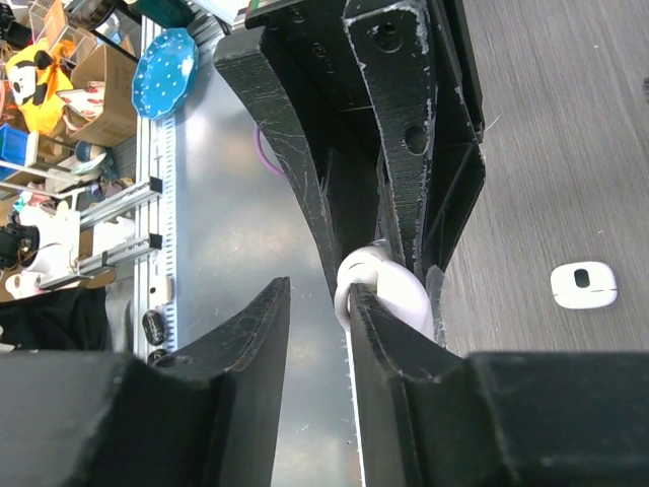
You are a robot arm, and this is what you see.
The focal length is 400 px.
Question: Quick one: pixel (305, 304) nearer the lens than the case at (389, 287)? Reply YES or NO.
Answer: NO

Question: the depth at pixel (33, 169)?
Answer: About 90.5 inches

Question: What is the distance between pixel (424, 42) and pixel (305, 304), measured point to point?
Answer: About 19.1 inches

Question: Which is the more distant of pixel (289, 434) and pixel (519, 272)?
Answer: Pixel (289, 434)

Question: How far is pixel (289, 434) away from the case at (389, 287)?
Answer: About 19.1 inches

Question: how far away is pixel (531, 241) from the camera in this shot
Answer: About 16.8 inches

